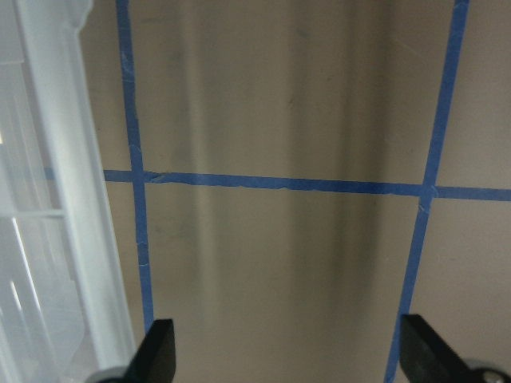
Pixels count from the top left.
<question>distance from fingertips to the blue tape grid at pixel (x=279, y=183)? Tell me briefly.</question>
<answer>Around 6.2 inches to the blue tape grid at pixel (x=279, y=183).</answer>
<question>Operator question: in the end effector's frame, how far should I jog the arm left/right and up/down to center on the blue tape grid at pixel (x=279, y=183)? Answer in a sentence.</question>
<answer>The in-plane displacement from the gripper axis to the blue tape grid at pixel (x=279, y=183) amounts to 0.2 inches to the right and 1.9 inches up.</answer>
